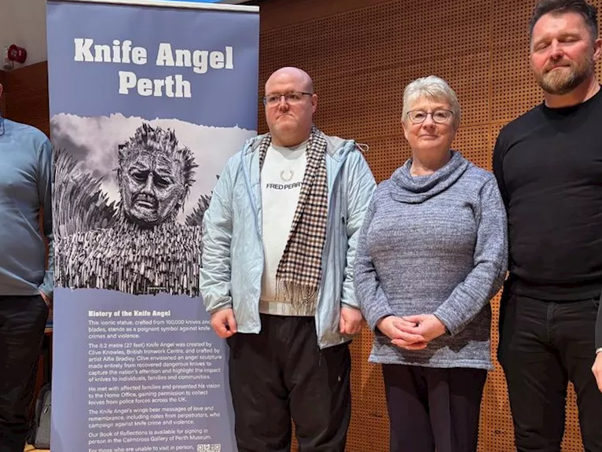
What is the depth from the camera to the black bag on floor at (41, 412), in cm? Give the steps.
Edges: (46, 384), (40, 449)
Physical size across the view: about 38.0 cm
Apparent size = sqrt((46 - 40)^2 + (449 - 384)^2) = 65 px
Focal length: about 690 px
Depth = focal length * physical size / apparent size = 690 * 38.0 / 65 = 403.4 cm
